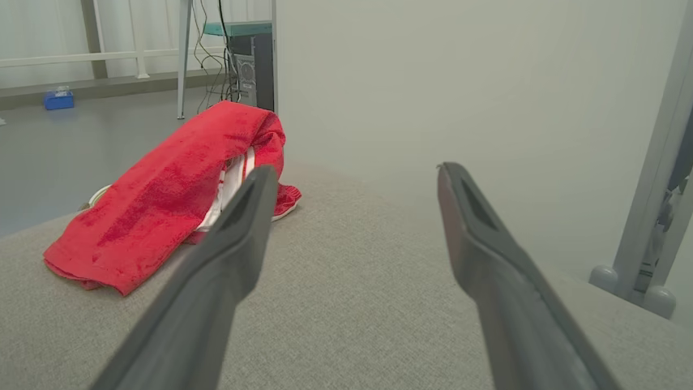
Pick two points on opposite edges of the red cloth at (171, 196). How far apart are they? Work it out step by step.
Physical span: about 25.1 cm
Edges: (69, 278), (275, 114)
Apparent span = sqrt((275 - 69)^2 + (278 - 114)^2) = 263 px
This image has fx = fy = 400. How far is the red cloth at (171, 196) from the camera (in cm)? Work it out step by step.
Depth = focal length * physical span / apparent span = 400 * 25.1 / 263 = 38.2 cm
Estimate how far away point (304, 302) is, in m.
0.319
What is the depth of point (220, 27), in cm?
159.3
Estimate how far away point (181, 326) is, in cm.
6.2
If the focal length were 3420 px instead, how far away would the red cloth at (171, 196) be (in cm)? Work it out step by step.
Depth = focal length * physical span / apparent span = 3420 * 25.1 / 263 = 326.4 cm
